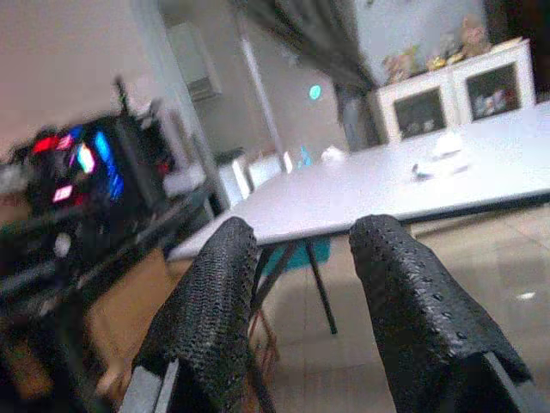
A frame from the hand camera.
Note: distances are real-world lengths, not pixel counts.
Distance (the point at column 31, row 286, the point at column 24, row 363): 0.184 metres.
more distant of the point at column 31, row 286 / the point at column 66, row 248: The point at column 66, row 248.
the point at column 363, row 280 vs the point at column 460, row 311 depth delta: 0.028 metres.
